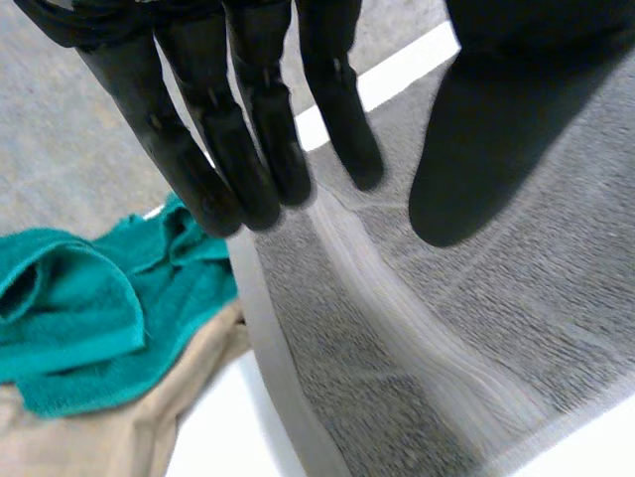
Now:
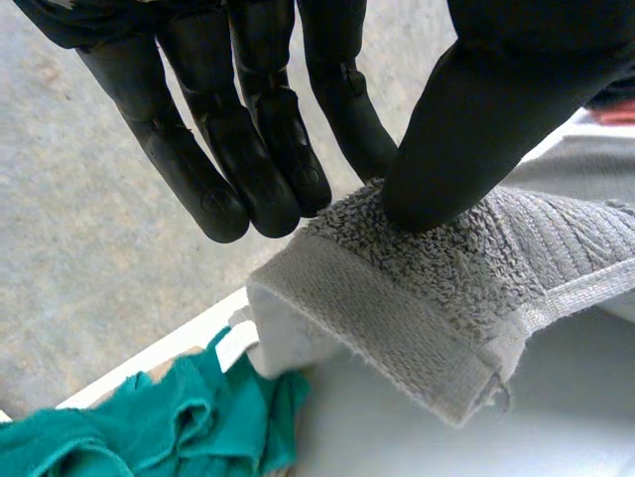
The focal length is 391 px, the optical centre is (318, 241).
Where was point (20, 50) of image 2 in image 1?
out of view
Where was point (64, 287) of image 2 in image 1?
[50, 147]
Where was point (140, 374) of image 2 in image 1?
[134, 216]
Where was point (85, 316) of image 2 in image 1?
[77, 179]
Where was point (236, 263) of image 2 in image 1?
hidden
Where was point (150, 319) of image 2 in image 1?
[144, 185]
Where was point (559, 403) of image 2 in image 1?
[580, 187]
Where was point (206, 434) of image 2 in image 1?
[199, 241]
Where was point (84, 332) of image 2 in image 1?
[78, 196]
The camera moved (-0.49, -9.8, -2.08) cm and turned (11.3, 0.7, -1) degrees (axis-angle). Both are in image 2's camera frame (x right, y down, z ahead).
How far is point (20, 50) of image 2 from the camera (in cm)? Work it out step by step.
In image 1: out of view, so can't triangulate
Estimated depth: about 48.4 cm
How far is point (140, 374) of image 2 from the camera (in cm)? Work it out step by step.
In image 1: (134, 216)
Lens distortion: small
Without the rotation = (134, 216) rotated by (-11.3, -0.7, 1) degrees = (127, 290)
Parallax in y = 290 - 374 = -84 px
Pixels from centre = 290 - 241 = 49 px
Depth = (focal length * move down - pixels from centre * move ahead) / parallax = (391 * (-9.8) - 49 * (-2.08)) / (-84) = (-3831.8 - (-101.92)) / (-84) = -3729.88 / (-84) = 44.4 cm
